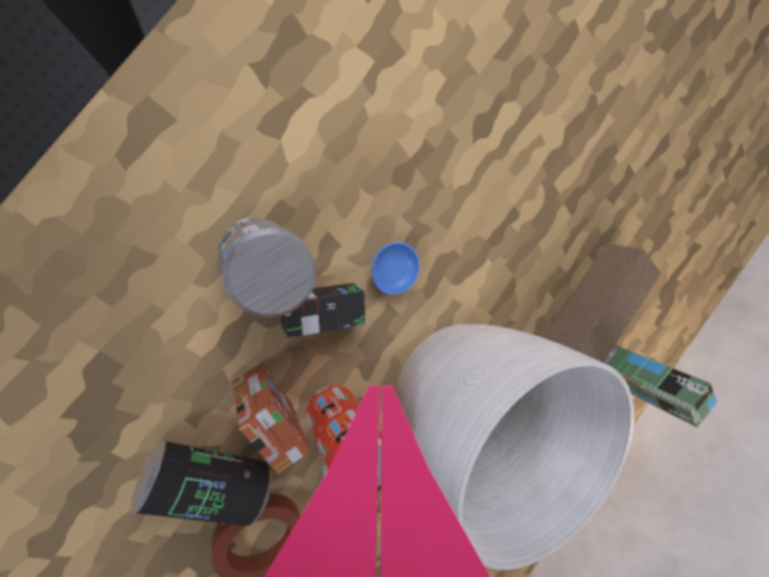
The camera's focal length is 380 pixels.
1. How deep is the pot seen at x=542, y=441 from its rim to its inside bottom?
18.2 centimeters
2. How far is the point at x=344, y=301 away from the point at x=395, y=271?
8.8 centimeters
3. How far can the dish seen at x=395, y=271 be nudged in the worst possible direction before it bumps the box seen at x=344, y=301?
2.1 centimeters
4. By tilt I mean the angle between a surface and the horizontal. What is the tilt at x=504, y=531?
88°
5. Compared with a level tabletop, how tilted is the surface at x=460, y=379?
86°
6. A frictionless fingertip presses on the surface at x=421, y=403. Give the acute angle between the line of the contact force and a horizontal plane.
8°
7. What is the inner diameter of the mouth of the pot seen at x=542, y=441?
23.3 centimeters
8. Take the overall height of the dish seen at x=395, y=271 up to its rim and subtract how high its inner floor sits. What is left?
1.2 centimeters
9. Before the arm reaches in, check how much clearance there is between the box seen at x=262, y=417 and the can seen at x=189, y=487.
3.4 centimeters
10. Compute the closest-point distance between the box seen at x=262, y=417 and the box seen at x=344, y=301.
4.7 centimeters
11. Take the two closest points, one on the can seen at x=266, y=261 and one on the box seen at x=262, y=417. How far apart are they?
8.9 centimeters
